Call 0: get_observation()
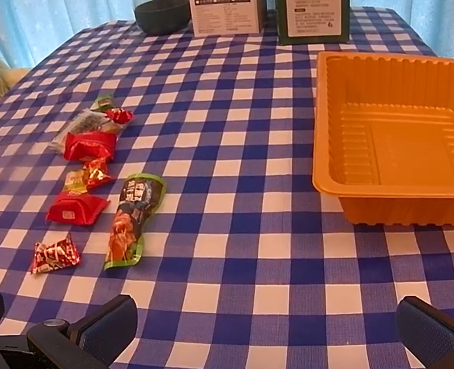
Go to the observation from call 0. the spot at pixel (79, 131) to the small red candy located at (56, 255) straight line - 0.213 m
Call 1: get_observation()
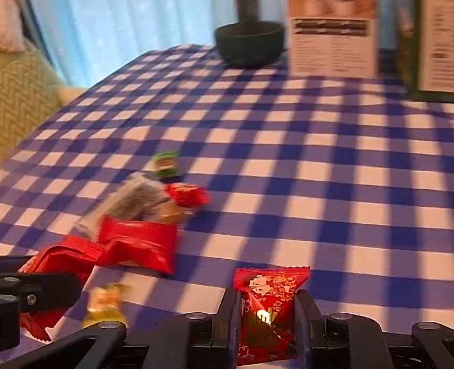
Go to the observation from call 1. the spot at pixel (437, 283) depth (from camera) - 0.249 m
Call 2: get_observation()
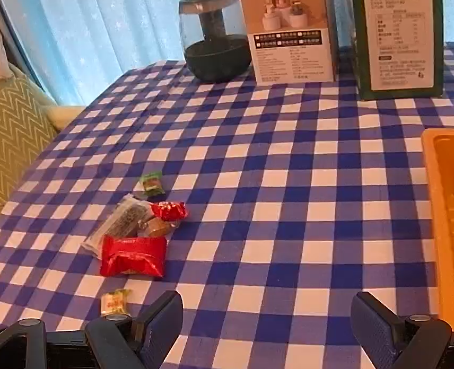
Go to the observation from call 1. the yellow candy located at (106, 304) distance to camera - 0.269 m
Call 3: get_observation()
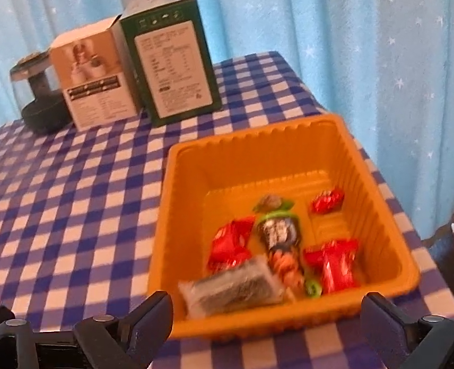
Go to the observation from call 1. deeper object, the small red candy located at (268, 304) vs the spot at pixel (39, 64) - The spot at pixel (39, 64)
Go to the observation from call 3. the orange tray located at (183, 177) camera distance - 0.472 m
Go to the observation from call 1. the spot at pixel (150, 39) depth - 1.136 m
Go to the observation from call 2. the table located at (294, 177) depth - 0.448 m
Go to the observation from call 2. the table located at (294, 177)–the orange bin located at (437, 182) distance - 0.181 m
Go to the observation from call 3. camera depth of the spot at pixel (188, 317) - 0.334 m
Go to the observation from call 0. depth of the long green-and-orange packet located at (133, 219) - 0.361 m
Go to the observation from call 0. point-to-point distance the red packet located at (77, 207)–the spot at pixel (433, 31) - 0.938 m
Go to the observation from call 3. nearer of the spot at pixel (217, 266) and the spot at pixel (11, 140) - The spot at pixel (217, 266)
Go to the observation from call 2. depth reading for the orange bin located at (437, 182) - 0.295 m
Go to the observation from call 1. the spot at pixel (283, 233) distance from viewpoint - 0.318 m
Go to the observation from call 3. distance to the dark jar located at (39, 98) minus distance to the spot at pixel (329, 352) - 0.486 m
